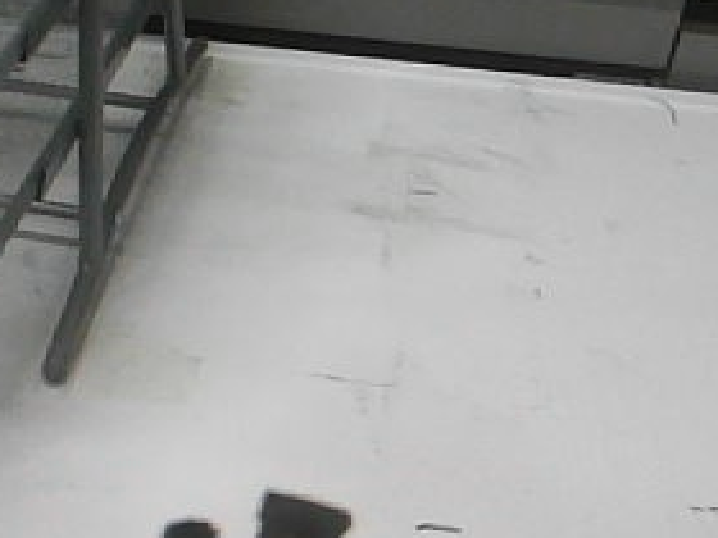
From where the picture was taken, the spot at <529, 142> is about 0.65 m away.
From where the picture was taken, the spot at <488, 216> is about 0.60 m away.
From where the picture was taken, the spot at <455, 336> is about 0.53 m away.
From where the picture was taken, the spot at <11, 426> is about 0.46 m away.
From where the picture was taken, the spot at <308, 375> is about 0.50 m away.
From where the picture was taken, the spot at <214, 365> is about 0.50 m away.
